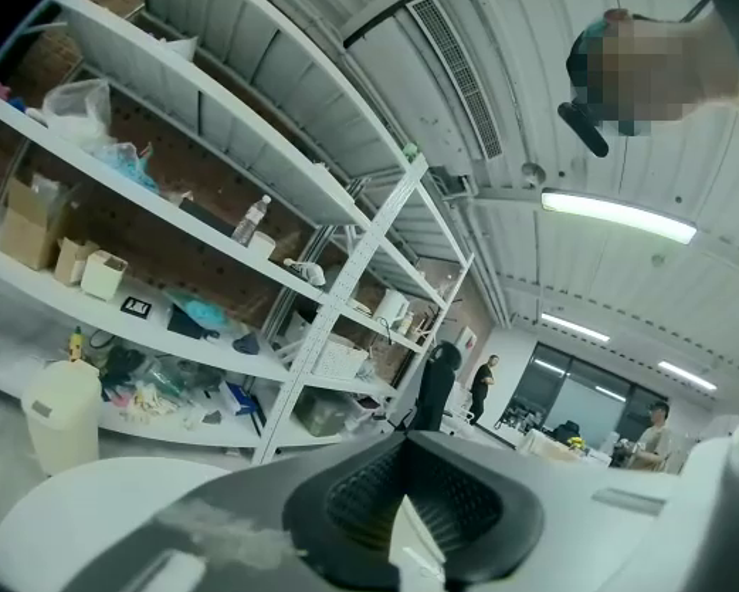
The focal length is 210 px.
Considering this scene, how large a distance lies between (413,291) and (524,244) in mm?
1807

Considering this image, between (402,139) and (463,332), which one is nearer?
(402,139)

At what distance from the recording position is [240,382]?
1.31 metres

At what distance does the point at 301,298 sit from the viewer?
155.4 centimetres

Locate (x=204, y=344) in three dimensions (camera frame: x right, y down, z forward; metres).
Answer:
(-0.687, 0.181, 0.775)

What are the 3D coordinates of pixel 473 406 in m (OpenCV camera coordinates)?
(1.767, 1.902, 3.115)

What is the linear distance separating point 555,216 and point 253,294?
2.83m

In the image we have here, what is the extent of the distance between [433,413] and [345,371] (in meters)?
0.60

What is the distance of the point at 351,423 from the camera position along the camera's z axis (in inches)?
51.82

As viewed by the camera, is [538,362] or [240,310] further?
[538,362]

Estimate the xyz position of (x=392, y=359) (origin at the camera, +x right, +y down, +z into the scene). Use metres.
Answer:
(0.265, 0.765, 2.468)

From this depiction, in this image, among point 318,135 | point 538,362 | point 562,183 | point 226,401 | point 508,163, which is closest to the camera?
point 226,401

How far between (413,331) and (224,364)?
1304 millimetres

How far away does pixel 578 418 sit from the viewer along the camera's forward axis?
2811 millimetres

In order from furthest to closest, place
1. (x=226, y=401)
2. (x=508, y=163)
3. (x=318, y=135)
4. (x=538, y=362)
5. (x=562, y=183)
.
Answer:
(x=538, y=362)
(x=508, y=163)
(x=562, y=183)
(x=318, y=135)
(x=226, y=401)

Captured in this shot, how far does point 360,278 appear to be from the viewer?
1914 mm

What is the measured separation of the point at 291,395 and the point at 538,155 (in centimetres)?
248.5

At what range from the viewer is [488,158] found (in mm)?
1400

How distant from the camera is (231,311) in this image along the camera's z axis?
51.91 inches

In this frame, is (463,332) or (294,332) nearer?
(294,332)

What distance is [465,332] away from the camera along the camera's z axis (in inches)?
88.74

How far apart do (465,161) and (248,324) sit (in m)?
2.08

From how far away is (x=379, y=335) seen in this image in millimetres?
2233
